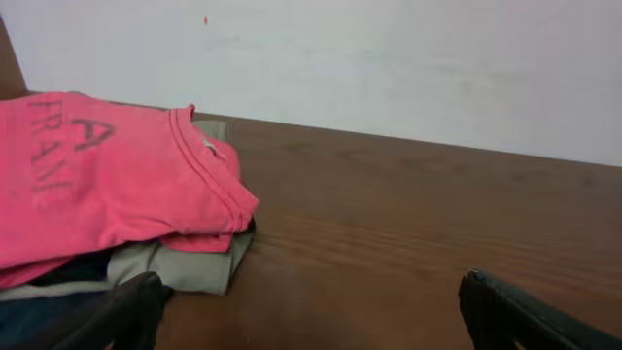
How far forward, along the gripper's axis, is the red cloth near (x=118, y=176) from the tips of the jaws? Answer in inches.
Answer:
around 5.7 in
Which side would I find the red cloth on relative to my fingers, left or right?
Answer:
left
